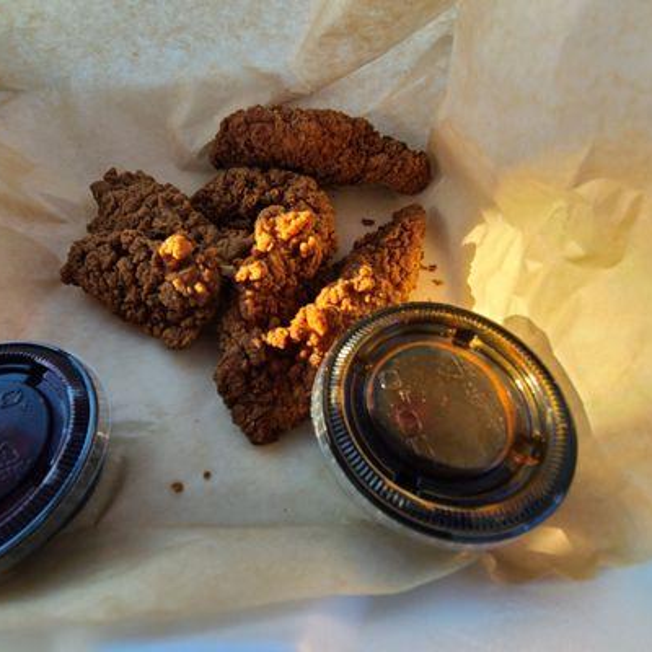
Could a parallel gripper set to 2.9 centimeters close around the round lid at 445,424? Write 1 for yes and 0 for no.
0
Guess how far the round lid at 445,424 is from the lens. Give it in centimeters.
The depth is 21.3 centimeters.
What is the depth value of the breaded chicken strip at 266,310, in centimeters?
Depth: 25.1 centimeters.
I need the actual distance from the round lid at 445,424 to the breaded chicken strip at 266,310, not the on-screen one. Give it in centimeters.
My estimate is 6.4 centimeters.
